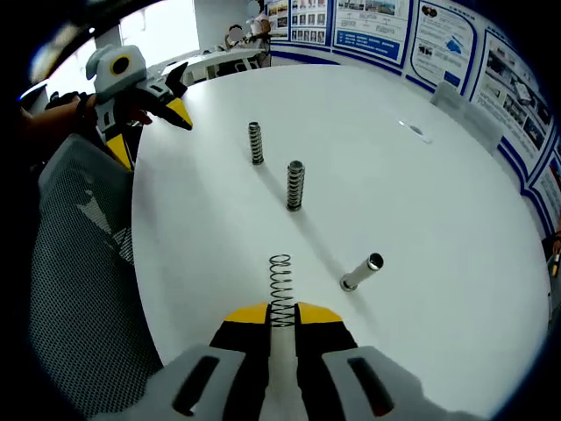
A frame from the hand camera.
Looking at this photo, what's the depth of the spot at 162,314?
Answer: 13.0 cm
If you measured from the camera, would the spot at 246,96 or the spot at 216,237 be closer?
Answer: The spot at 216,237
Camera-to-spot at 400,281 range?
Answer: 15.0 cm
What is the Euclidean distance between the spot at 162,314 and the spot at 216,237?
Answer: 9.9 cm
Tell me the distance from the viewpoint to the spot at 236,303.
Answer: 14.3 cm
